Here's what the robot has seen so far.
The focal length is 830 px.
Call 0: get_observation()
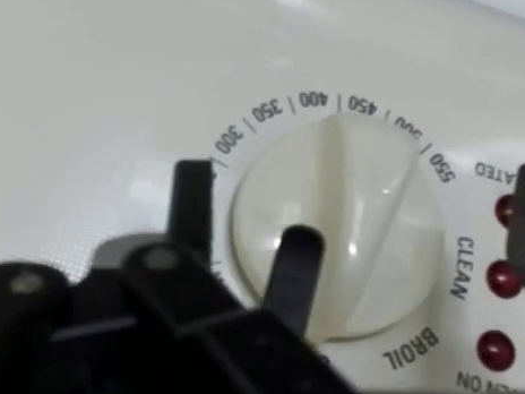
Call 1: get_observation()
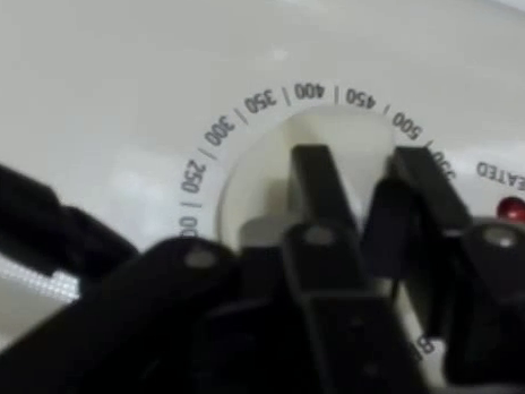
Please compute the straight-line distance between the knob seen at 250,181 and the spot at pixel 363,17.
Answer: 5.7 cm.
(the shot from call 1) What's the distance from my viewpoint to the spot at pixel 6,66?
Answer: 18.5 cm.
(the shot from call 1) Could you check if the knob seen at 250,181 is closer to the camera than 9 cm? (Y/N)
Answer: N.
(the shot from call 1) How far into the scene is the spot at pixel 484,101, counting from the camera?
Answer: 21.4 cm.
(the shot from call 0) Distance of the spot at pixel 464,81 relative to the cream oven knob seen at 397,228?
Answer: 5.1 cm.
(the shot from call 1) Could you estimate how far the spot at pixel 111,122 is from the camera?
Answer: 18.7 cm.
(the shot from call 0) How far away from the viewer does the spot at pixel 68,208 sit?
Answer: 18.9 cm.
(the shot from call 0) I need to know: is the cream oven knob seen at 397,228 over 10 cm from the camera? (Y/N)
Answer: Y.
